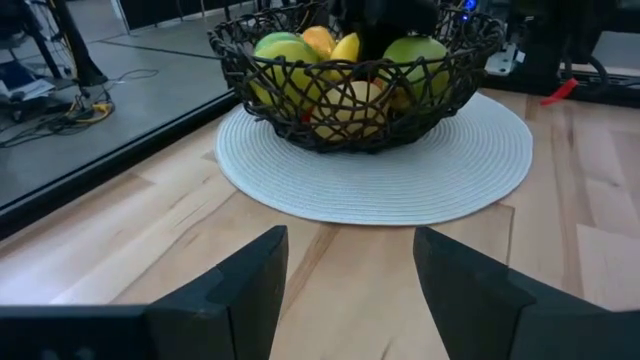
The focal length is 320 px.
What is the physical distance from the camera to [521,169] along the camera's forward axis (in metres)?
0.31

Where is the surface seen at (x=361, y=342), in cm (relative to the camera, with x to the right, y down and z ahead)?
(2.3, 9.4, 19.0)

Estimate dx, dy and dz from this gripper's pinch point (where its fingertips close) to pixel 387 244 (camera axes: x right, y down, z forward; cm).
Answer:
(3.9, 2.8, 13.8)

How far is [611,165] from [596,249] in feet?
0.44

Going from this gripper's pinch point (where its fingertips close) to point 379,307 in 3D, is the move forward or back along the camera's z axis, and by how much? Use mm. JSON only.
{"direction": "forward", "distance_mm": 97}

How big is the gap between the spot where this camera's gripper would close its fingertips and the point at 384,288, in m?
0.12

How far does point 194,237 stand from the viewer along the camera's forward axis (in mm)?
262

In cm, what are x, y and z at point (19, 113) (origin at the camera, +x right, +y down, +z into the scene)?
(-231.8, -53.2, 244.9)

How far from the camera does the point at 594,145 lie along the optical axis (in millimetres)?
346

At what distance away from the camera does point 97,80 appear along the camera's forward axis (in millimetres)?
2934

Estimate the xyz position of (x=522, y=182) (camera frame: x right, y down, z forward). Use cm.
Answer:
(18.6, -0.1, 29.9)

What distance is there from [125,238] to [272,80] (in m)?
0.18

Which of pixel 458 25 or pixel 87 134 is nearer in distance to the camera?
pixel 458 25

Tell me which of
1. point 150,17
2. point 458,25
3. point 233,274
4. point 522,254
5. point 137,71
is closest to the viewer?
point 233,274

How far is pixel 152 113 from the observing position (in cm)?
246.1

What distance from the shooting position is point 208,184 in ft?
1.03

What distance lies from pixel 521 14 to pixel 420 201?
34.4cm

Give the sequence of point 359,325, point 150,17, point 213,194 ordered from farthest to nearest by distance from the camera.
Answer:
point 150,17, point 213,194, point 359,325

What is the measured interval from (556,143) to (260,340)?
1.298ft

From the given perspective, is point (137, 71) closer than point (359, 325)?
No

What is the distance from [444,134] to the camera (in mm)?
368

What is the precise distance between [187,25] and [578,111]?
5.30 m

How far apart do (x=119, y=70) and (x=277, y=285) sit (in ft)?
13.02

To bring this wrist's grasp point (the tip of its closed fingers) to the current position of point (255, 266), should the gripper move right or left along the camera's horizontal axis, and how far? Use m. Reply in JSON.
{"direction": "left", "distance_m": 0.025}

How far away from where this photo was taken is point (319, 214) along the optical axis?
272mm

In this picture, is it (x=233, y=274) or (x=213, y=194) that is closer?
(x=233, y=274)

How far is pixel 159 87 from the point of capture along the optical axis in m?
2.87
